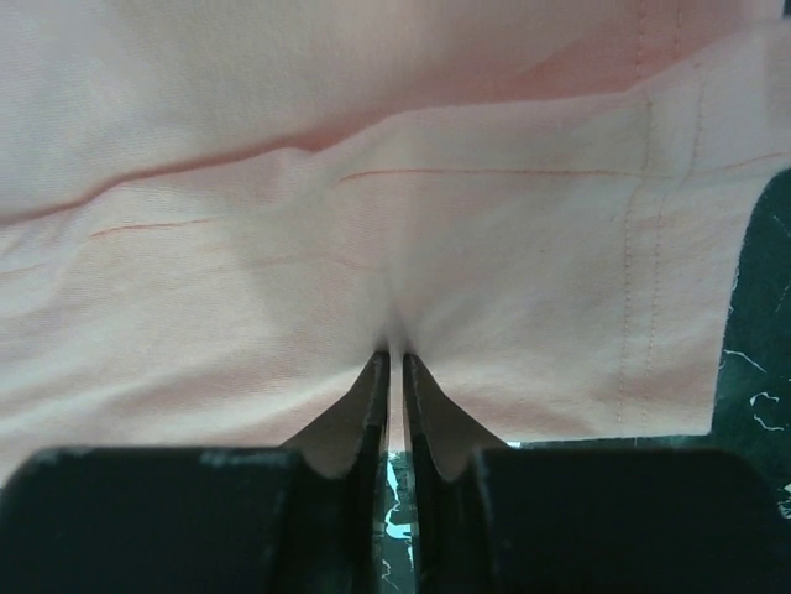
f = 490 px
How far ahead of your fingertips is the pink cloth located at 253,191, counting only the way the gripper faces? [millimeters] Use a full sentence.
The forward offset of the pink cloth located at 253,191 from the gripper's fingertips along the approach axis is 14 mm.
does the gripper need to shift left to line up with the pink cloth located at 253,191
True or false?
True
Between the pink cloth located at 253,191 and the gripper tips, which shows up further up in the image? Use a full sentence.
The pink cloth located at 253,191 is further up in the image.
